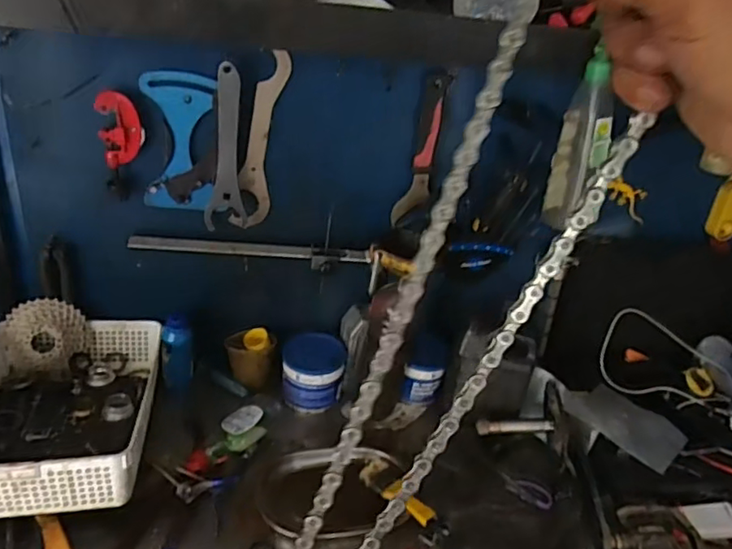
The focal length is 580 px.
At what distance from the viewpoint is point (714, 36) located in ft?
0.646

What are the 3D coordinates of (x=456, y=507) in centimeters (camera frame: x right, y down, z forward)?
(12.8, 33.2, 82.8)

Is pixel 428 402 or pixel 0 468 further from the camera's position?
pixel 428 402

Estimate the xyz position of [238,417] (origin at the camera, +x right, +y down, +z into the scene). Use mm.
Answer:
(-194, 217, 887)

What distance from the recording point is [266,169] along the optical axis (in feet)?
2.858

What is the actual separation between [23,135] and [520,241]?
0.756 meters

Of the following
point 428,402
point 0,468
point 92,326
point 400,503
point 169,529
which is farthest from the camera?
point 428,402

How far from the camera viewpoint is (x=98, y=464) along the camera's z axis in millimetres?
668

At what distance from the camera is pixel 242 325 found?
966 millimetres

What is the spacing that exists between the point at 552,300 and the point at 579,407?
0.627 ft

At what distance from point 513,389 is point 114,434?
1.965ft

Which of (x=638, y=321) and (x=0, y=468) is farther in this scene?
(x=638, y=321)

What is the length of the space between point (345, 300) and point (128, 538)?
465mm

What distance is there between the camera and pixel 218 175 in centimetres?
84.5

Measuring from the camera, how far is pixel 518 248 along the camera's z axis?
0.969 meters

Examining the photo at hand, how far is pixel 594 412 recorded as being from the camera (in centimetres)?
90.4

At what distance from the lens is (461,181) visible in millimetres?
251

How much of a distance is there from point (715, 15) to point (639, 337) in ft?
3.182

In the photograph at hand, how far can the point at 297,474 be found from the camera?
2.771ft

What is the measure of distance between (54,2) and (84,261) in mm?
434

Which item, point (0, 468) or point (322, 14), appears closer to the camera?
point (0, 468)

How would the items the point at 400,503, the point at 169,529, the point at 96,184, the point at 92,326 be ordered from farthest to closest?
the point at 92,326
the point at 96,184
the point at 169,529
the point at 400,503

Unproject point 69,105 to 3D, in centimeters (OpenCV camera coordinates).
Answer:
(-39.5, -22.6, 77.6)
